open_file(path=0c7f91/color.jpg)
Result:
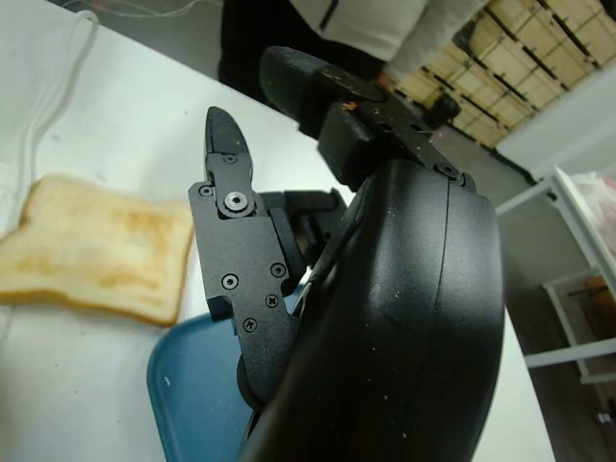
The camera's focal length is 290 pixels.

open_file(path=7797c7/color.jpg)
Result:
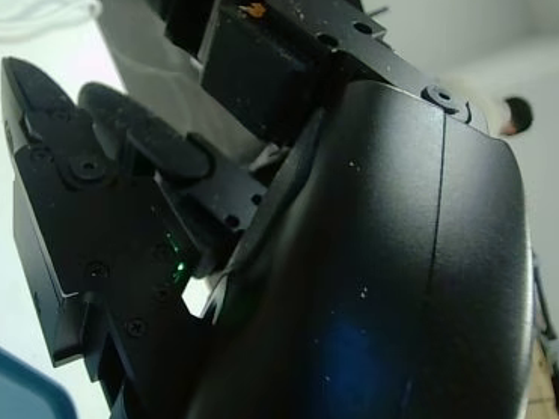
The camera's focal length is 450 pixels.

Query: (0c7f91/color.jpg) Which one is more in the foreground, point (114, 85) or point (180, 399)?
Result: point (180, 399)
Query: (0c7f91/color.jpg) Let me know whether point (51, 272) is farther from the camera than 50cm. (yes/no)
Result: No
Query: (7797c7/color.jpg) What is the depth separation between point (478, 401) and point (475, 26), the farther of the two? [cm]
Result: It's 386.4cm deeper.
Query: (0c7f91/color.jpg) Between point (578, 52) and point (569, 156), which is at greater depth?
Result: Looks like point (569, 156).
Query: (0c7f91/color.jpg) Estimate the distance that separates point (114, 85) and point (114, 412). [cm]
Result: About 32.2cm, straight-line.
